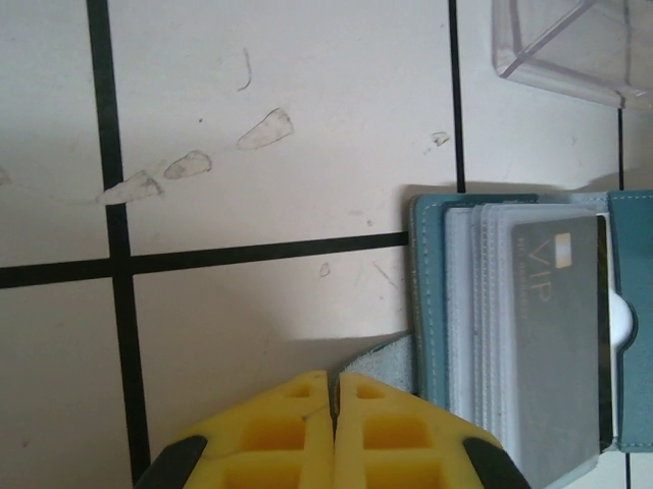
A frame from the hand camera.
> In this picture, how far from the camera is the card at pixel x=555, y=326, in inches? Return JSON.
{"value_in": 5.1}
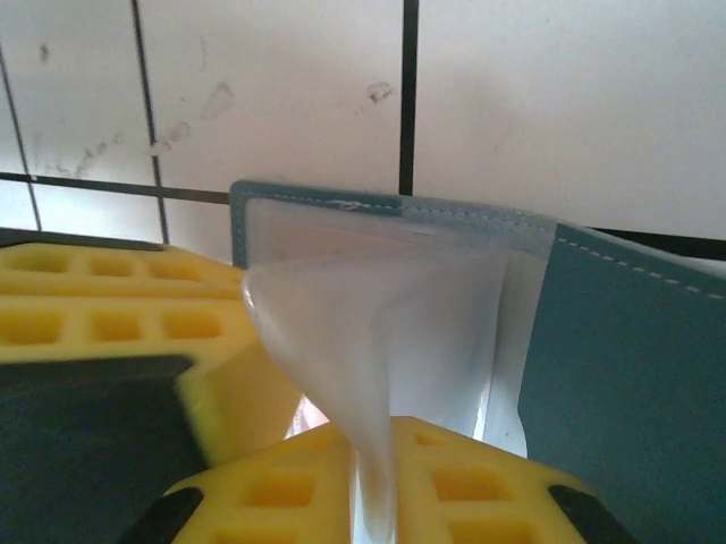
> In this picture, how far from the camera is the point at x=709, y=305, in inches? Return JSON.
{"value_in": 2.9}
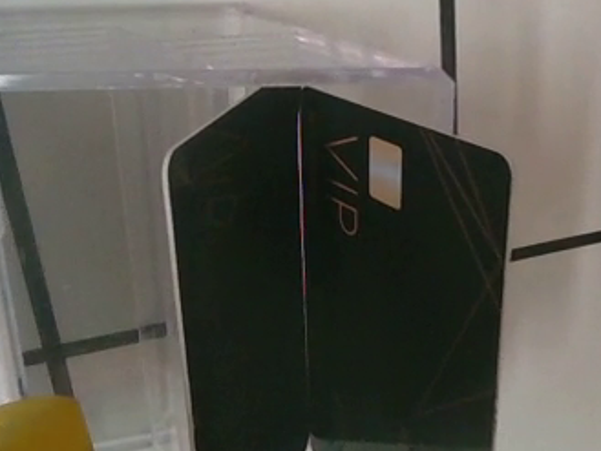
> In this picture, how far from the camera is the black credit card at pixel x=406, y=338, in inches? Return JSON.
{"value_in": 4.9}
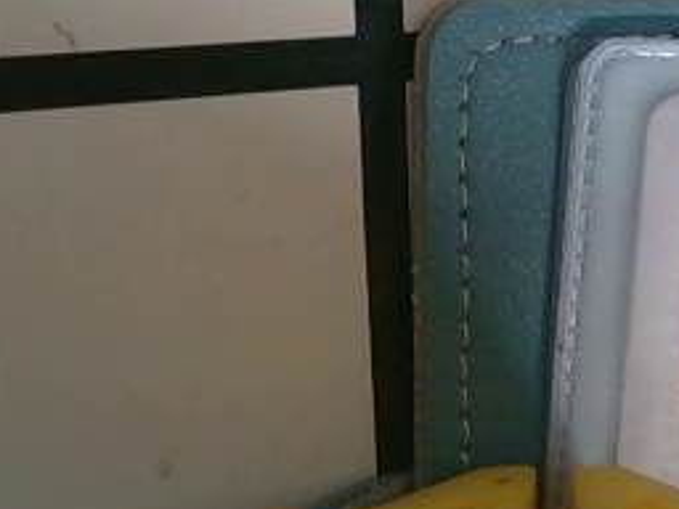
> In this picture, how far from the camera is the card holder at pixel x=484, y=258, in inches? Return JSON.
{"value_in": 3.5}
